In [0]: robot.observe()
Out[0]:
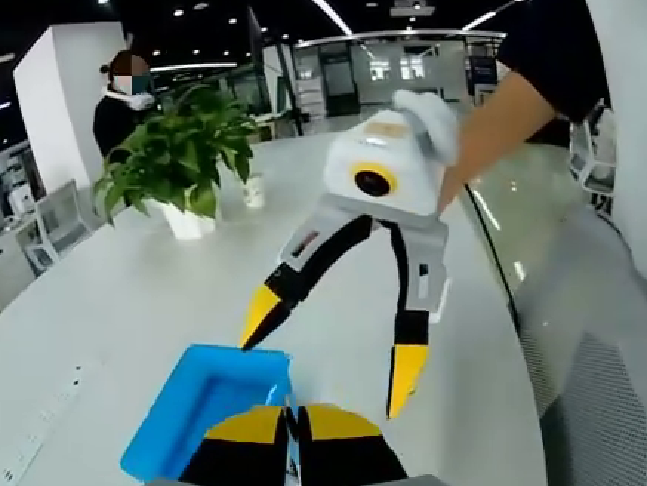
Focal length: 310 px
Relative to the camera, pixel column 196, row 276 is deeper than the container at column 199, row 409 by 0.26 m.
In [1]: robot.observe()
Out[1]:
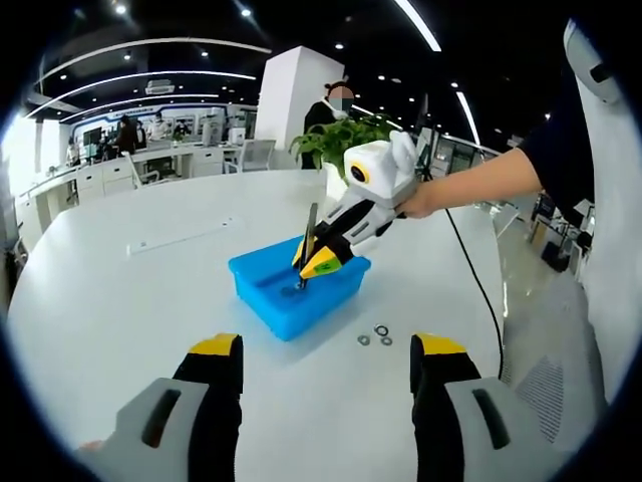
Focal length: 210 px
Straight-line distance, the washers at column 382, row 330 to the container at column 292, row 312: 0.13 m.
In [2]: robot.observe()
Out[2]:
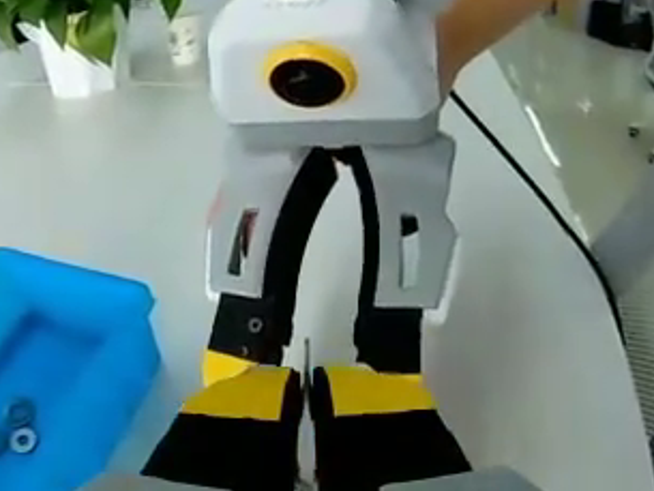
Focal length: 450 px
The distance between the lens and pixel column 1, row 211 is 0.34 m.
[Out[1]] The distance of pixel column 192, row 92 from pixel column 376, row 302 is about 6.41 m.
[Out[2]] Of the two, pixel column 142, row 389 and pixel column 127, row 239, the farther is pixel column 127, row 239.
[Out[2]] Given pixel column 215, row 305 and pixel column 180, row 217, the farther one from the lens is pixel column 180, row 217.
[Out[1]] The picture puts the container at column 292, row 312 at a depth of 0.20 m.
